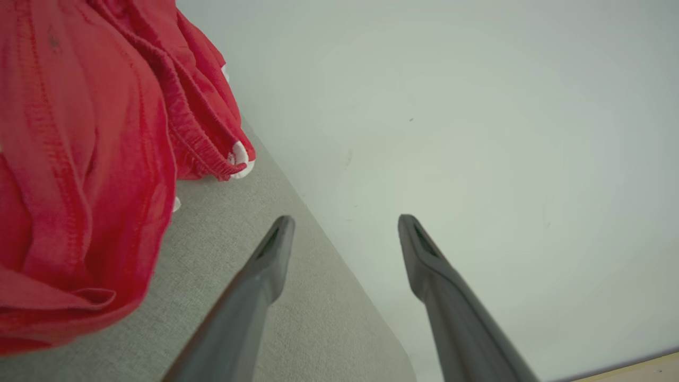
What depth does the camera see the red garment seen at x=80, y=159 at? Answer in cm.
9.8 centimeters

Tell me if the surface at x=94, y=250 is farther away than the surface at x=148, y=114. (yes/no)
No

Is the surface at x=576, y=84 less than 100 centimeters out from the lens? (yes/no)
Yes

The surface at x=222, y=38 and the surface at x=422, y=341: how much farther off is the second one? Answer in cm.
49.8 centimeters

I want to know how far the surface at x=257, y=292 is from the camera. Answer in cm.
7.1 centimeters

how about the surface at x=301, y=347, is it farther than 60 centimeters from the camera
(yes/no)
No

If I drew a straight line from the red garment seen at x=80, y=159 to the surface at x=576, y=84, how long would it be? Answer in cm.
78.6 centimeters

